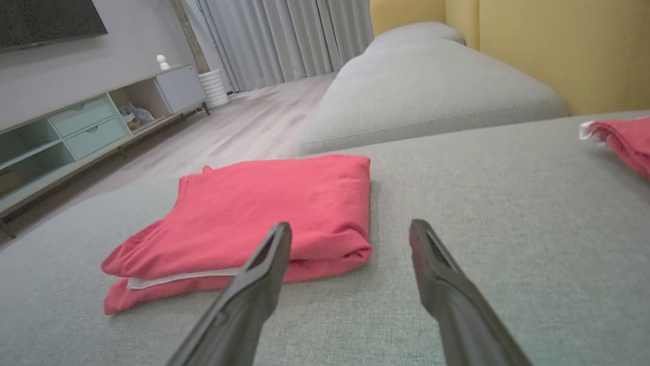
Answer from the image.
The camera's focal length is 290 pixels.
Could you estimate how far the garment seen at (x=263, y=207) is from the camera?
It's roughly 23.9 cm from the lens.
Check whether the distance from the camera to the surface at (x=547, y=331) exceeds 25 cm. (Y/N)
N
At what distance from the camera does the surface at (x=215, y=50) appear?
About 387.2 cm from the camera.
The surface at (x=326, y=69) further away than the surface at (x=459, y=13)? (Y/N)
Y
What distance is the surface at (x=105, y=29) from the camera at?
The surface at (x=105, y=29) sits about 242.1 cm away.
Find the distance between the surface at (x=326, y=69) and the garment seen at (x=263, y=207).
I get 371.4 cm.
